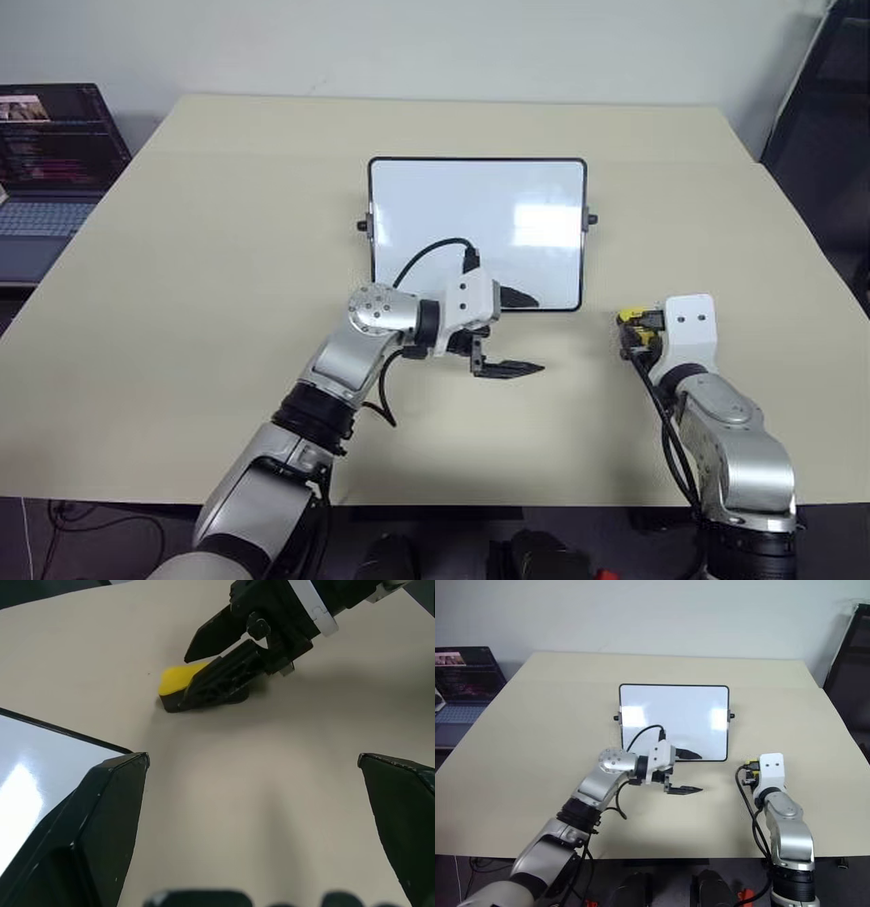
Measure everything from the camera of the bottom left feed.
**Estimate the camera's range to pixel x=50, y=816.
Options: 19.5 cm | 11.2 cm | 3.7 cm | 6.4 cm**
6.4 cm

**Find the depth of the eraser at pixel x=181, y=679.
Options: 16.8 cm | 26.7 cm**
26.7 cm

**From the camera's viewpoint, is pixel x=76, y=891 closer in than pixel x=283, y=876?
Options: Yes | No**
Yes

**Find the depth of pixel x=222, y=648.
Options: 11.9 cm | 25.4 cm**
25.4 cm

